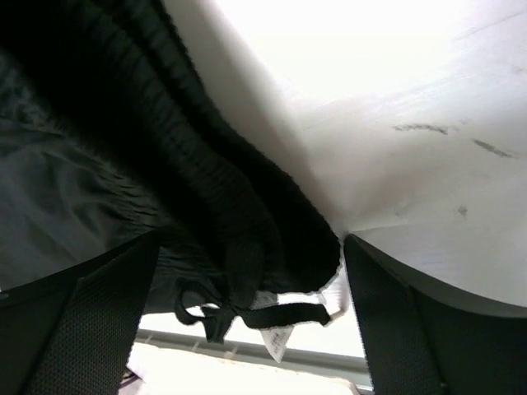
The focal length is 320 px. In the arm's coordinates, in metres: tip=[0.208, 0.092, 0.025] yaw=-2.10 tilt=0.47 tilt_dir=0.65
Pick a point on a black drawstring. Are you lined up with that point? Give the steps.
Black drawstring: at (244, 262)
Spot straight below the gripper: (250, 238)
Gap right in the image ≈ 0.002 m
Gap up in the image ≈ -0.003 m
Image right, in the arm's axes = (cos(yaw), sin(yaw)) = (cos(-2.10), sin(-2.10)) = (-0.505, -0.863)
Image up, in the arm's axes = (-sin(yaw), cos(yaw)) = (0.863, -0.505)
Move = gap right * image right + gap up * image up = 0.002 * (-0.505, -0.863) + (-0.003) * (0.863, -0.505) = (-0.004, 0.000) m
Goal = tip + move = (0.208, 0.092) + (-0.004, 0.000) = (0.204, 0.092) m
Distance to move = sqrt((-0.004)^2 + 0.000^2) = 0.004 m
Lined up (within 0.02 m)? 0.004 < 0.02, so yes
